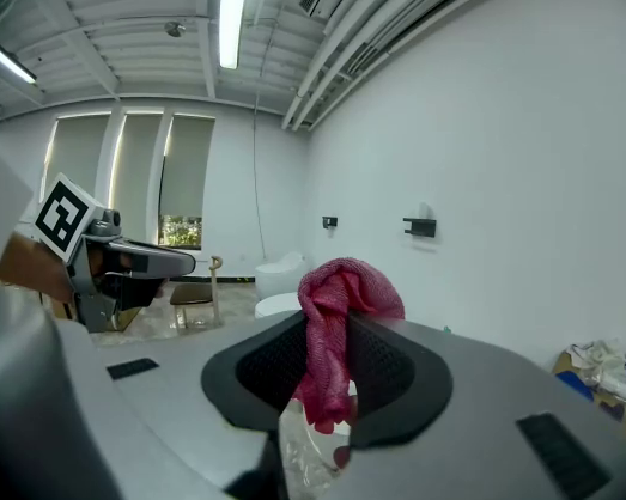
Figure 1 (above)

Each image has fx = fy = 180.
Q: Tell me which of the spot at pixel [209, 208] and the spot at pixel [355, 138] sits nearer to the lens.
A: spot at pixel [355, 138]
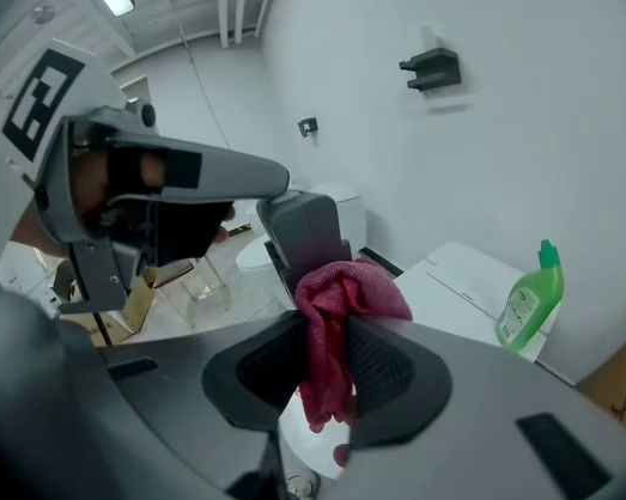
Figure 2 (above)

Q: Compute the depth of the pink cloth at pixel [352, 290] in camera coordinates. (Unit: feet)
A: 0.3
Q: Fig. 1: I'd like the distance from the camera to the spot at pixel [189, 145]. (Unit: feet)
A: 7.3
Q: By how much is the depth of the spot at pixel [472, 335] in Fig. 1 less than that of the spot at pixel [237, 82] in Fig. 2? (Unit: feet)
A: 3.3
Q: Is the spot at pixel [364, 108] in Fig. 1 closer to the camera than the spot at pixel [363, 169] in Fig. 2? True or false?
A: False.
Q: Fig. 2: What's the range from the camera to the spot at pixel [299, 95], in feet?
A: 4.0
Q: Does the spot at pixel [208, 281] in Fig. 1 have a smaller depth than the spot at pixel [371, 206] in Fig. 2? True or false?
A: False.
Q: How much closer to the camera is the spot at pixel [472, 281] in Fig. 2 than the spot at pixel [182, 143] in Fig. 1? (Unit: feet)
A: 5.9
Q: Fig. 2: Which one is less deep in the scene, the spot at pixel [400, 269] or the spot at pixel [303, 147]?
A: spot at pixel [400, 269]
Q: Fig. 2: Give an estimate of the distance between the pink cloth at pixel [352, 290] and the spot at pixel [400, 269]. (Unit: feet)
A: 3.6
